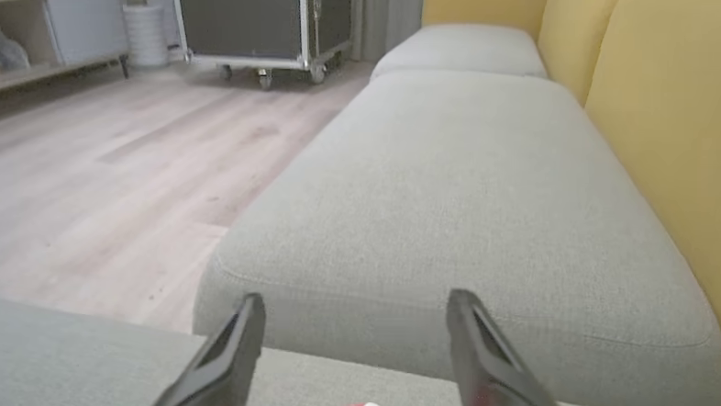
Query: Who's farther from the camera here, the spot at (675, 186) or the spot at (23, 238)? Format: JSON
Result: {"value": "spot at (23, 238)"}
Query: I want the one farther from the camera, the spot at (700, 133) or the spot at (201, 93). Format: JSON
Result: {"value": "spot at (201, 93)"}
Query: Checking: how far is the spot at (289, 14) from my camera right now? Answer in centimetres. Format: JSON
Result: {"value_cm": 233.5}
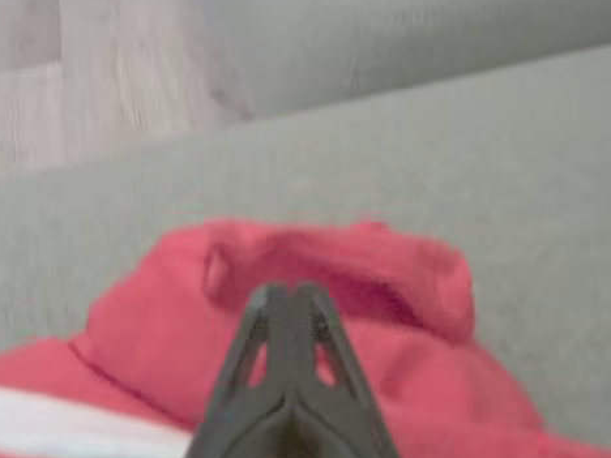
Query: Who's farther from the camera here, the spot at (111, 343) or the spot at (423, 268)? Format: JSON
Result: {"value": "spot at (423, 268)"}
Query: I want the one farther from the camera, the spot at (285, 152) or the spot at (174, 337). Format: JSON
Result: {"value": "spot at (285, 152)"}
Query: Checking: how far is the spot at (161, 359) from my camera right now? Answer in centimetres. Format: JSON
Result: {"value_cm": 13.3}
